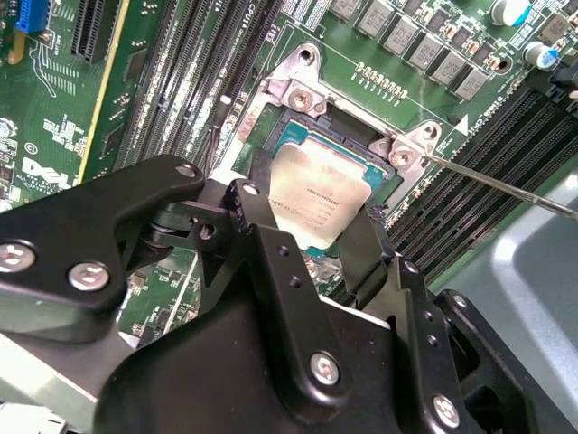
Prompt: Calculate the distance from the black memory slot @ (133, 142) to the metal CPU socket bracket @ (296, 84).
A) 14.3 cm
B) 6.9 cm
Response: B

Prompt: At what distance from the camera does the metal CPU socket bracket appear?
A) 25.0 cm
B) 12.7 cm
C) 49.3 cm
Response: B

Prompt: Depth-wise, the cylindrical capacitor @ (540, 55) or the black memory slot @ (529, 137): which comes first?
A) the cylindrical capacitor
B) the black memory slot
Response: A

